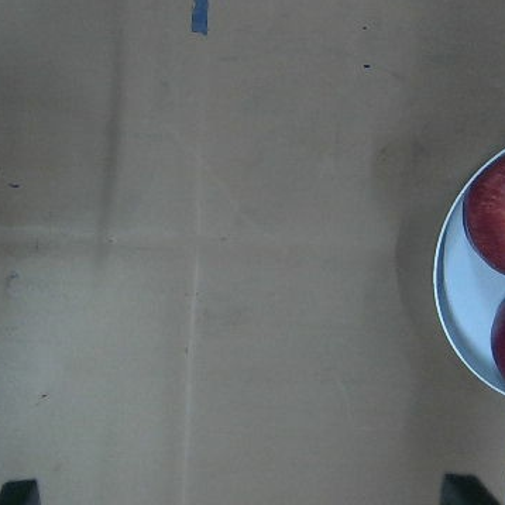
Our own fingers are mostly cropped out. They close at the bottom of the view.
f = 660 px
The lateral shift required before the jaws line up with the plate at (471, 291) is 7 inches right.
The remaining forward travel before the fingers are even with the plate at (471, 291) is 11 inches.
